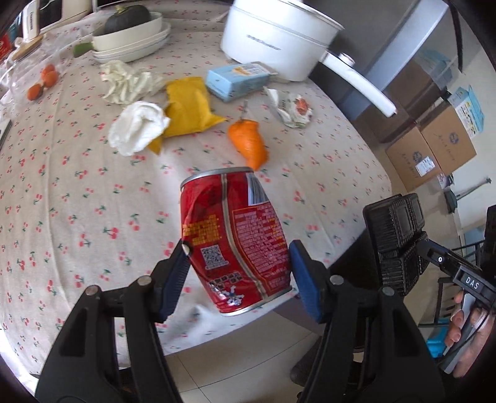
* **gripper opening for the dented red can at (236, 236):** 5.6 cm
* **range the white tissue at (136, 127) to the black tray at (397, 239):** 28.9 cm
* **nearest pick (the orange pepper at (248, 143), the black tray at (397, 239)):** the black tray
